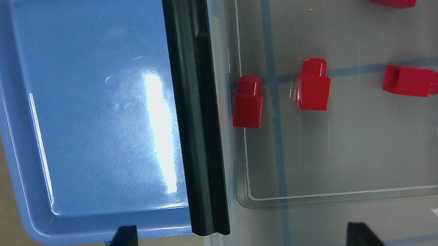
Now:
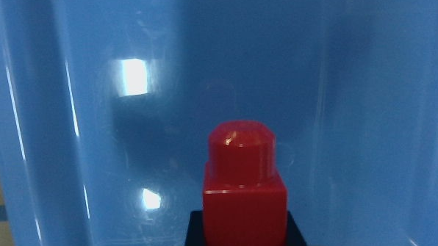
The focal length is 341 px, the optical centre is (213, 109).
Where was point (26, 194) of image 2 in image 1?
[0, 95]
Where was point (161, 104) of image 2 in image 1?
[58, 61]
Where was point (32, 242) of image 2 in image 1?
[3, 116]
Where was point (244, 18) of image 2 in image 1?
[88, 22]
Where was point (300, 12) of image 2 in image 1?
[112, 17]
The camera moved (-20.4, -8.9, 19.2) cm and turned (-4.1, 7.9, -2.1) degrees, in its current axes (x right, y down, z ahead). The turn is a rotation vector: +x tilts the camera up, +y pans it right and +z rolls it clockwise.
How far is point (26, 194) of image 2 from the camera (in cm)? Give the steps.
Match in image 1: (0, 95)
Lens distortion: small
Without the rotation = (0, 95) rotated by (4.1, -7.9, 2.1) degrees = (-73, 58)
Disparity in y = 58 - 194 = -136 px
Pixels from centre = 58 - 109 = -51 px
Depth = (focal length * move down - pixels from centre * move ahead) / disparity = (341 * (-8.9) - (-51) * 19.2) / (-136) = (-3034.9 - (-979.2)) / (-136) = -2055.7 / (-136) = 15.1 cm
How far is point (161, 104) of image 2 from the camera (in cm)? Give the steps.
Match in image 1: (58, 61)
Lens distortion: small
Without the rotation = (58, 61) rotated by (4.1, -7.9, 2.1) degrees = (-3, 24)
Disparity in x = -3 - 161 = -164 px
Pixels from centre = -3 - 213 = -216 px
Depth = (focal length * move right - pixels from centre * move ahead) / disparity = (341 * (-20.4) - (-216) * 19.2) / (-164) = (-6956.4 - (-4147.2)) / (-164) = -2809.2 / (-164) = 17.1 cm
